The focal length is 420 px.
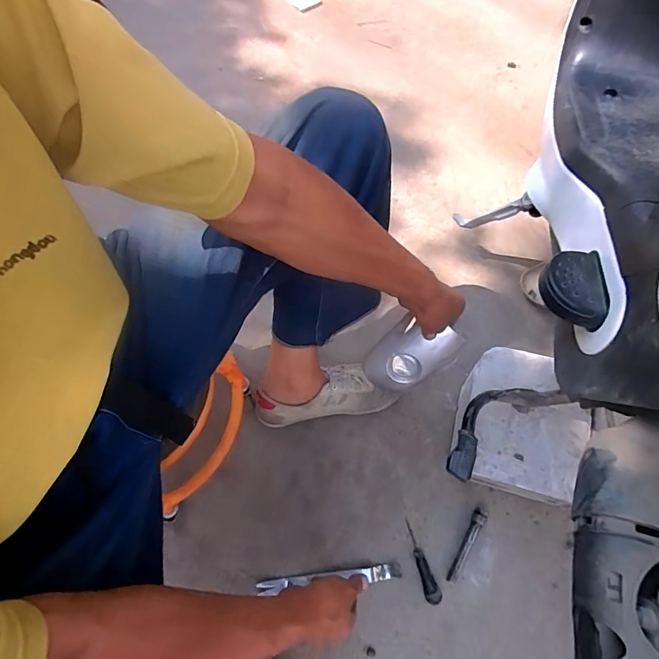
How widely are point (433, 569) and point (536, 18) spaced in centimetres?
153.7

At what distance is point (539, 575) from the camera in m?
0.678

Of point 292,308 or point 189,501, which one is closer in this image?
point 292,308

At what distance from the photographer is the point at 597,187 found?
1.791 feet

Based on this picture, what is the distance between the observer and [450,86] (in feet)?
3.792

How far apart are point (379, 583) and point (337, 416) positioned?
0.909 feet

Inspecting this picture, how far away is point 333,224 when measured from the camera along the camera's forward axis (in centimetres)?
39.5

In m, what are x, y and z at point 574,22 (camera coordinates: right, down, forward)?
(0.388, -0.484, 0.658)

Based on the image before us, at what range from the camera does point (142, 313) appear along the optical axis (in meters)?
0.457

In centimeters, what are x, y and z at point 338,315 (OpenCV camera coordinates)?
(1.3, -2.1, 63.5)

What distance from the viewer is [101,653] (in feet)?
0.935

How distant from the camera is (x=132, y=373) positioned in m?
0.424

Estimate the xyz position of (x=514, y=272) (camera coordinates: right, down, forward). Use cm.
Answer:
(40.1, -12.3, 90.2)

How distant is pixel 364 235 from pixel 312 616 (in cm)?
39.8

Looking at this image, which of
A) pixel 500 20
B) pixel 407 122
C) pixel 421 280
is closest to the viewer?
pixel 421 280

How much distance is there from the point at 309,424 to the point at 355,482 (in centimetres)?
13.1

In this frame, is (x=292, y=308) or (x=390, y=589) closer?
(x=292, y=308)

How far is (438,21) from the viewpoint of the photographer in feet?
4.055

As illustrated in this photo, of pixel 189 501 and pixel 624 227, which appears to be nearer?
pixel 624 227

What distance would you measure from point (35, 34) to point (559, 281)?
1.721 feet

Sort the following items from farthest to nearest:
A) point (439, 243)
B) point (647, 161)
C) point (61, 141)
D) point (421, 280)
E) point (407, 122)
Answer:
1. point (407, 122)
2. point (439, 243)
3. point (647, 161)
4. point (421, 280)
5. point (61, 141)

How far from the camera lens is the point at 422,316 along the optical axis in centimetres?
54.6

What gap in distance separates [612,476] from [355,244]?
1.037ft
